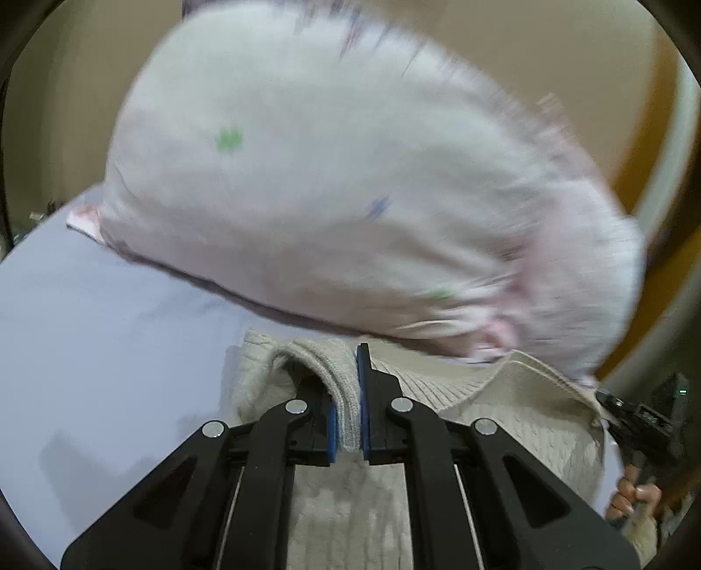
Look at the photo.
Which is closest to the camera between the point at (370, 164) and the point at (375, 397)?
The point at (375, 397) is the nearer one.

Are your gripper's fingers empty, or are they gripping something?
gripping something

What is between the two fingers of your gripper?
a cream ribbed cloth

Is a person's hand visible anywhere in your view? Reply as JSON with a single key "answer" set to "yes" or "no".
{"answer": "yes"}

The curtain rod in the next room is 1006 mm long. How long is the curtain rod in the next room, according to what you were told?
The curtain rod in the next room is 1006 mm long.

